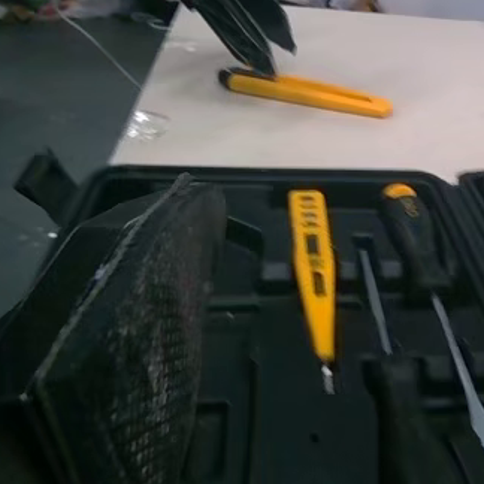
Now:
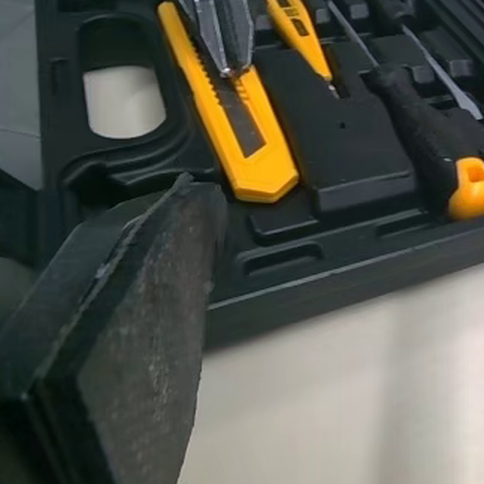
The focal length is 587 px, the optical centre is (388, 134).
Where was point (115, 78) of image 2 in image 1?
hidden
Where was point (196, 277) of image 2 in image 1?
on the gripper
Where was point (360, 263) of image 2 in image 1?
out of view
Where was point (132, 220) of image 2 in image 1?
on the gripper
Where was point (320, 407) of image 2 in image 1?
out of view
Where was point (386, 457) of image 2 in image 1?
out of view
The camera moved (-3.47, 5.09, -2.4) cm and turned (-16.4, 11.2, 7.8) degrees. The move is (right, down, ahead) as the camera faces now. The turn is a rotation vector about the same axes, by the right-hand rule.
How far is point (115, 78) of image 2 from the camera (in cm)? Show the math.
Same point in image 1: hidden, so can't triangulate
Depth ≈ 26.1 cm
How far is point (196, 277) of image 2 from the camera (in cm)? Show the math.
Same point in image 1: it moves with the camera, so can't triangulate
Depth ≈ 8.5 cm
